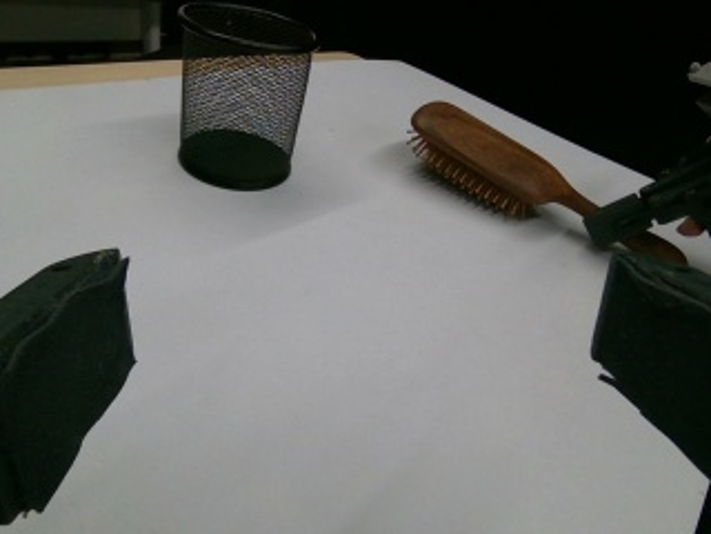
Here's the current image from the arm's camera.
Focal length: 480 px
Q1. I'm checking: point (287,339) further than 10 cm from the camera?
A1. Yes.

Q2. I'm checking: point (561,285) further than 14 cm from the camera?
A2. Yes.

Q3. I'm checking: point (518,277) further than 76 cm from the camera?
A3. No.

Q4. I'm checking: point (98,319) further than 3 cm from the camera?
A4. Yes.

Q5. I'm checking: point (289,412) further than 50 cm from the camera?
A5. No.

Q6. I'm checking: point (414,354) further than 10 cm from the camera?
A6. Yes.

